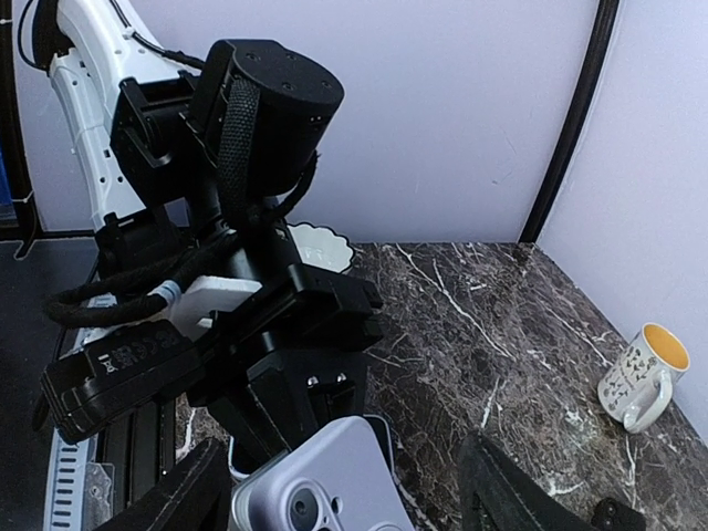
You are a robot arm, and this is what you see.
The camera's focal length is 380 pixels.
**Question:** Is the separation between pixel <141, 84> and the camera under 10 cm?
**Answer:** no

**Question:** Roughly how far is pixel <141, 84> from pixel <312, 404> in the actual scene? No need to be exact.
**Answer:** 22 cm

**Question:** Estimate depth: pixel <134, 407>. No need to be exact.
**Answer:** 10 cm

